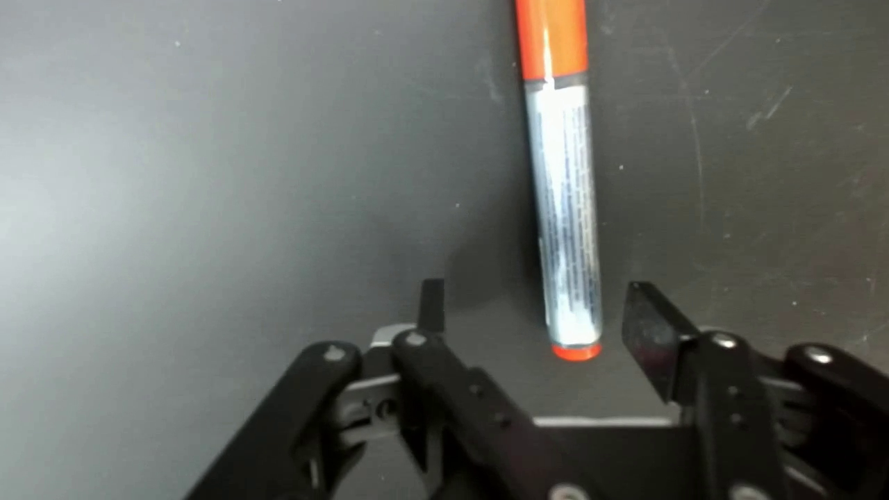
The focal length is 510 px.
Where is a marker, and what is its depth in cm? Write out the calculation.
Pixel: (566, 208)
Edge pixels: (534, 181), (593, 178)
Size in pixels = √((593 - 534)² + (181 - 178)²) = 59 px
Physical size ≈ 1.8 cm
Depth = focal length · physical size / size in pixels = 510 · 1.8 / 59 = 15.6 cm
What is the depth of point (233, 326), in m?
0.17
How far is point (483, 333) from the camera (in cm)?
18.6
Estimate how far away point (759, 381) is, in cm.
10.0
